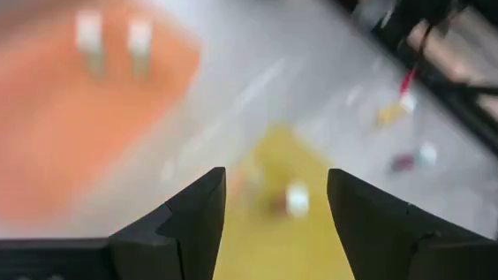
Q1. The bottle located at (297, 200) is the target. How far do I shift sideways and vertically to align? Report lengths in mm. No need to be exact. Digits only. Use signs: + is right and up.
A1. +40, -132

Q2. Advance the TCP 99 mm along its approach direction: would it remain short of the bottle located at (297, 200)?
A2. Yep.

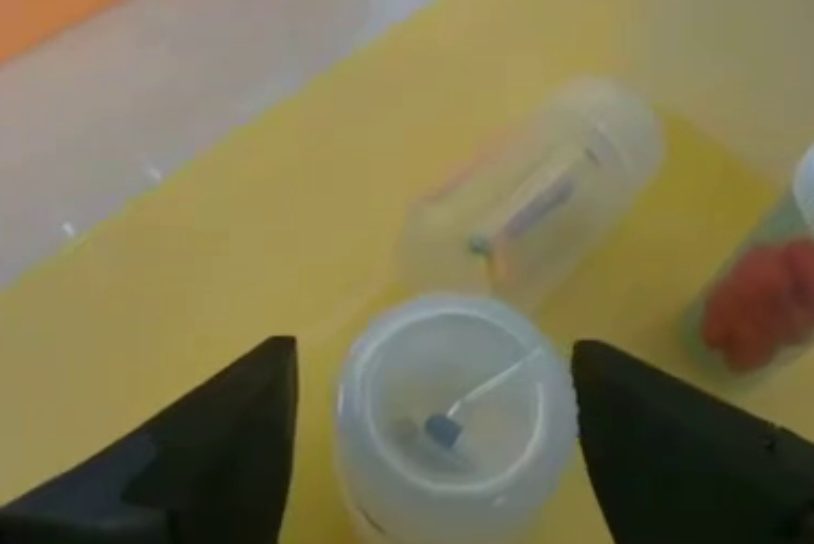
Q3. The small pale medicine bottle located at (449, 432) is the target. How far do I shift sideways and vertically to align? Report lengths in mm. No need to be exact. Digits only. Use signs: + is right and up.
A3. +1, -8

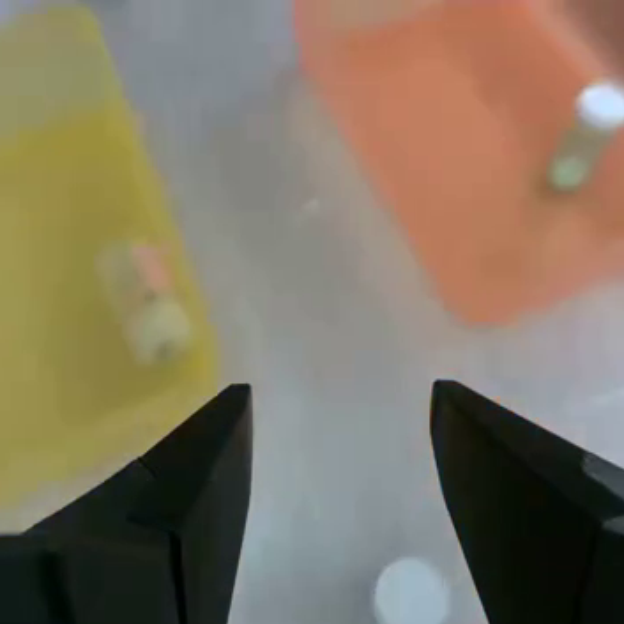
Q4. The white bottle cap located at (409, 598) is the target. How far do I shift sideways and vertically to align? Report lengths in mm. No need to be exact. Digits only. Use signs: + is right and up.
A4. +26, -104

